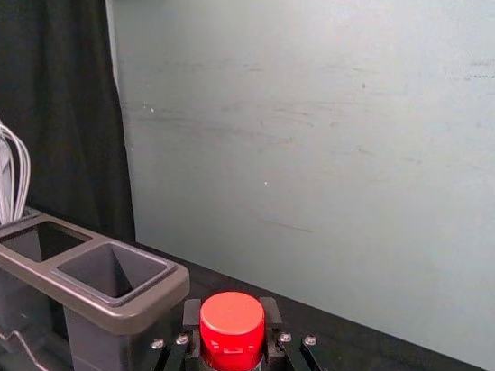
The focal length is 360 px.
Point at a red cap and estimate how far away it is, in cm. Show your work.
Position in the image: (231, 315)
Opposite edges: (200, 332), (263, 332)
Span in pixels = 263 - 200 = 63 px
Physical span ≈ 2.5 cm
Depth = focal length · physical span / span in pixels = 360 · 2.5 / 63 = 14.3 cm
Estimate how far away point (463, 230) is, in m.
0.577
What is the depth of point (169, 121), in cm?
88.0
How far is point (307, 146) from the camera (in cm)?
69.3
